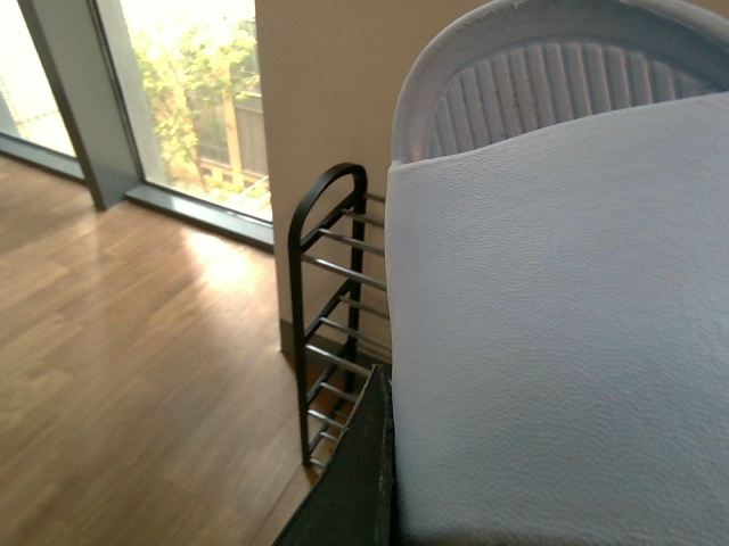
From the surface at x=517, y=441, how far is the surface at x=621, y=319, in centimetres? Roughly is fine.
Around 2cm, point to point.

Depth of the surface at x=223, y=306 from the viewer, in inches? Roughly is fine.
It's about 46in away.

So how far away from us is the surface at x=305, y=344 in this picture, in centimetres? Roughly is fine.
About 63cm.

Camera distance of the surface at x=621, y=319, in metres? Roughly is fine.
Roughly 0.06m.

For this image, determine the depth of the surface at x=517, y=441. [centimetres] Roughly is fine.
Looks like 6cm.

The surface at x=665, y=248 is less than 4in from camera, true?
yes

